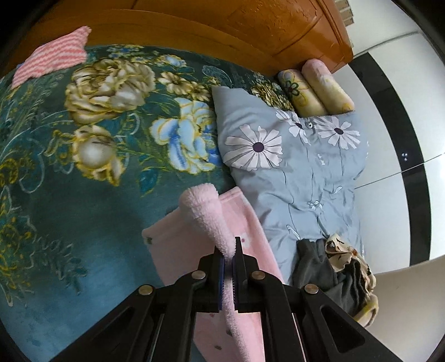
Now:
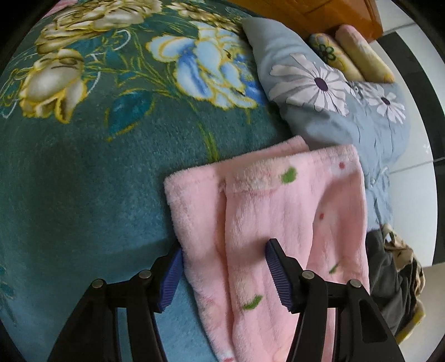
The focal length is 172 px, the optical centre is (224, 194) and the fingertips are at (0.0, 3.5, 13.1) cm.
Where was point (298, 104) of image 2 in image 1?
[237, 167]
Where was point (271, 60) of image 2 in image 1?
[226, 132]
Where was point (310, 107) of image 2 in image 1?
[244, 169]
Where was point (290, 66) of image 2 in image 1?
[237, 137]
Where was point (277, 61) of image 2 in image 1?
[229, 133]
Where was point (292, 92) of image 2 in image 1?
[236, 158]
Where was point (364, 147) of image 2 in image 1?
[292, 184]
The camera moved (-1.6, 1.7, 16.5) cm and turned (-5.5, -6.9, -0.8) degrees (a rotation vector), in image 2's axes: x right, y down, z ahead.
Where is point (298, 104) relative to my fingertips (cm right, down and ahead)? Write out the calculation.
Match in image 1: (237, 167)
Lens distortion: too large to triangulate
Depth by eye ≈ 16.6 cm
Right of the camera ≈ 8.5 cm
Down from the camera ≈ -10.4 cm
From the fingertips = (right, down, depth) − fingertips = (8.5, -10.4, 16.6) − (0.0, 3.5, 13.1) = (8.5, -13.9, 3.5) cm
Is that point where the fingertips would close? no
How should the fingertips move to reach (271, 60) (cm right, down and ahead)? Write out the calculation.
Match in image 1: (226, 132)
Lens distortion: too large to triangulate
Depth by eye ≈ 17.7 cm
Right of the camera ≈ 6.5 cm
Down from the camera ≈ -18.4 cm
From the fingertips = (right, down, depth) − fingertips = (6.5, -18.4, 17.7) − (0.0, 3.5, 13.1) = (6.5, -21.9, 4.6) cm
Is that point where the fingertips would close? no
